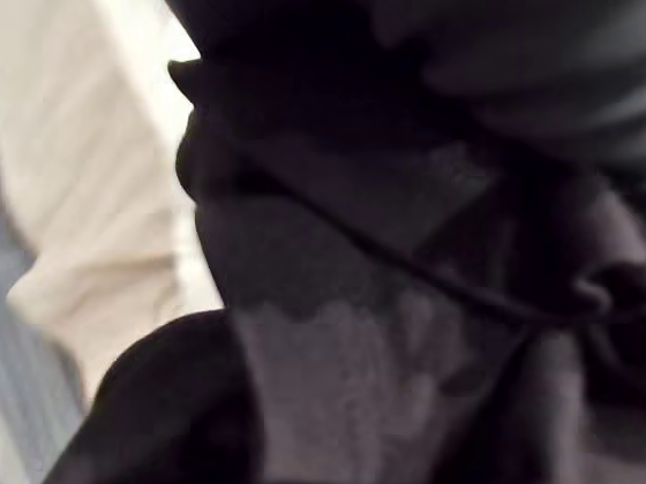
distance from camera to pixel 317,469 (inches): 1.9
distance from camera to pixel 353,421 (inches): 1.9
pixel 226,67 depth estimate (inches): 2.5
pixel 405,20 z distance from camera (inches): 1.6
